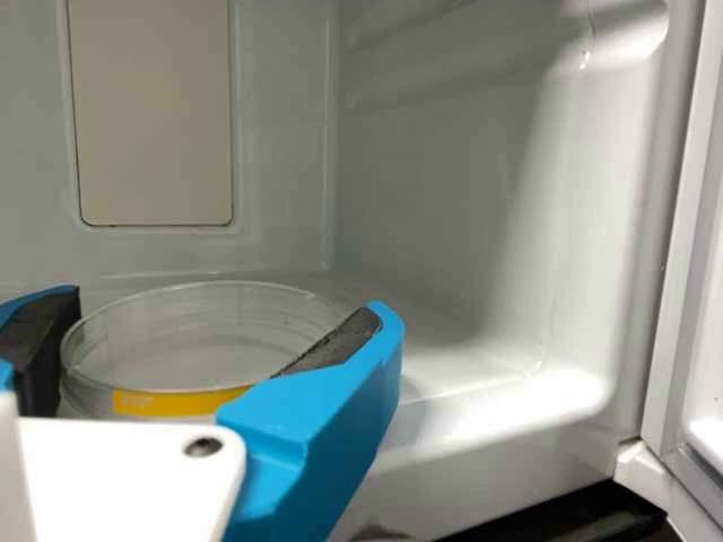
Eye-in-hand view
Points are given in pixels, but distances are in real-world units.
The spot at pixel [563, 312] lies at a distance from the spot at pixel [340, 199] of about 22.3 cm.
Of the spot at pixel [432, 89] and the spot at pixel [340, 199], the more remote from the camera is the spot at pixel [340, 199].
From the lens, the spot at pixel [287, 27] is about 36.3 cm away.
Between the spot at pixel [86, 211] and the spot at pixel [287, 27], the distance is 18.8 cm.
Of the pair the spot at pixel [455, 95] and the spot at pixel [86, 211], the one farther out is the spot at pixel [86, 211].
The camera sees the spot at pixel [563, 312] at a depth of 20.9 cm.
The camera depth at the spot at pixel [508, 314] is 23.9 cm.
